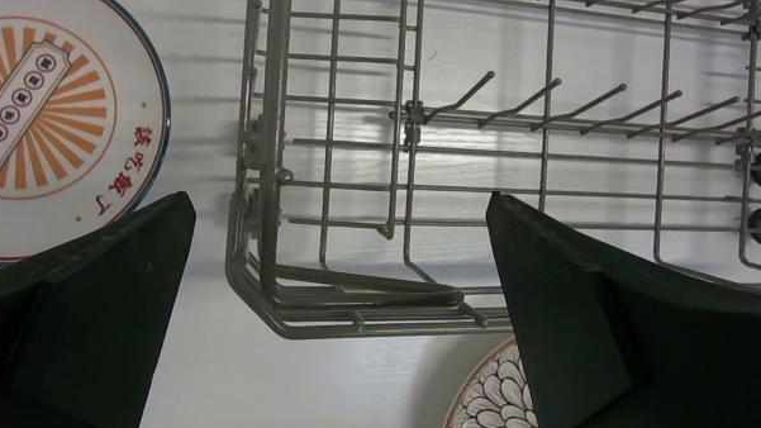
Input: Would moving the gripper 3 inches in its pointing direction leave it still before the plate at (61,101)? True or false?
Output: true
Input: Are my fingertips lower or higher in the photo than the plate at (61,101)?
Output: lower
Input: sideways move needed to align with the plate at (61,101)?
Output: 7.7 inches to the left
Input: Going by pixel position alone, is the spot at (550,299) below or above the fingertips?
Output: below
